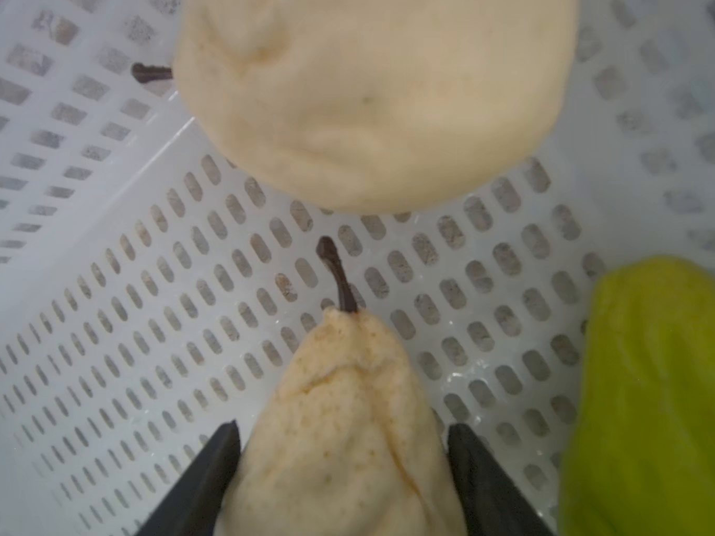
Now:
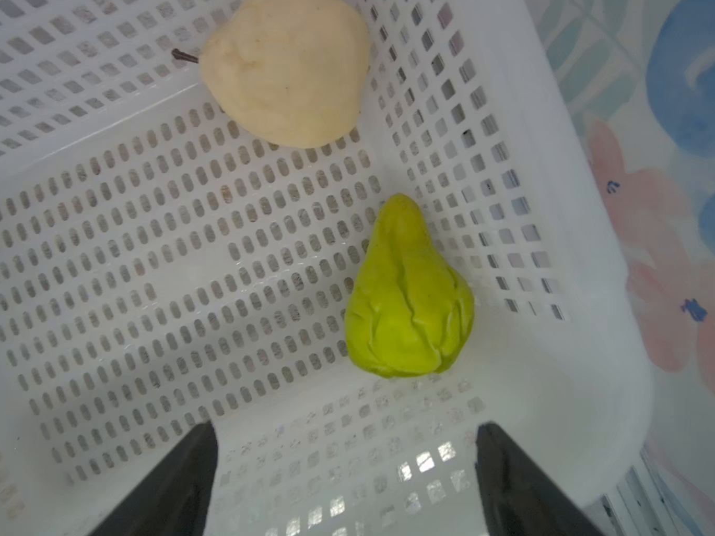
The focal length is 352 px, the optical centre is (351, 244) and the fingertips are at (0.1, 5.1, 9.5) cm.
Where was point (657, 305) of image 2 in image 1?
out of view
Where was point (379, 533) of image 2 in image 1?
out of view
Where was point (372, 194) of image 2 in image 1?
[562, 244]
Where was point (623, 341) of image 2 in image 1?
out of view
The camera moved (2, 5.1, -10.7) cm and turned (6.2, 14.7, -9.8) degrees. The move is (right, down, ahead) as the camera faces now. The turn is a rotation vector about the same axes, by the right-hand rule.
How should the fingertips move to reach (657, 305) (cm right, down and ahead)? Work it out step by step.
Same point in image 1: out of view, so can't triangulate
Estimated depth ~ 18.3 cm
Right of the camera ~ 16.0 cm
Down from the camera ~ 3.0 cm
Offset = (right, down, depth) - fingertips = (16.0, 3.0, 18.3) - (0.1, 5.1, 9.5) = (15.9, -2.1, 8.8) cm
Is that point where the fingertips would close? no
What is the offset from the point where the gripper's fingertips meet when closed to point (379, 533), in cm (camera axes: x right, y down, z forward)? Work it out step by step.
Same point in image 1: out of view, so can't triangulate
Estimated depth ~ 14.0 cm
Right of the camera ~ 1.1 cm
Down from the camera ~ 10.8 cm
Offset = (right, down, depth) - fingertips = (1.1, 10.8, 14.0) - (0.1, 5.1, 9.5) = (1.0, 5.7, 4.5) cm
Is that point where the fingertips would close? no
